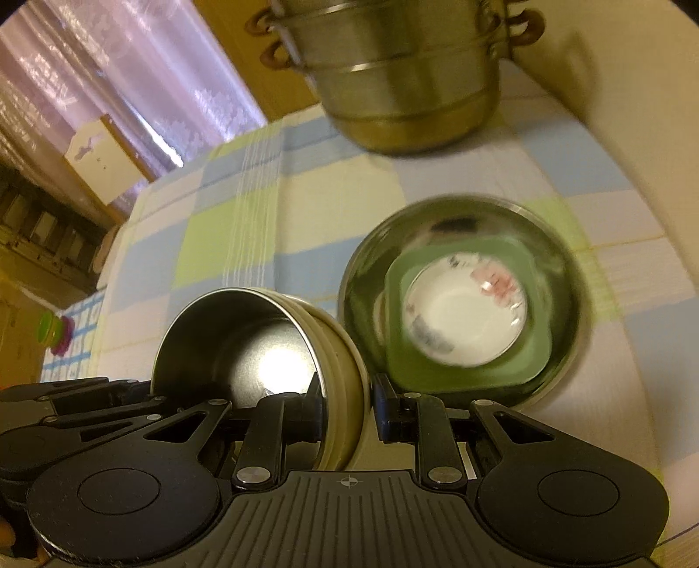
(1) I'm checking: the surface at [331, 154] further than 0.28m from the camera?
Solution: Yes.
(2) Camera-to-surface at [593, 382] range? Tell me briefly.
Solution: I'd say 0.213m.
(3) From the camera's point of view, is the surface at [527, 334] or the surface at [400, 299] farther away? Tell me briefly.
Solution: Farther: the surface at [400, 299]
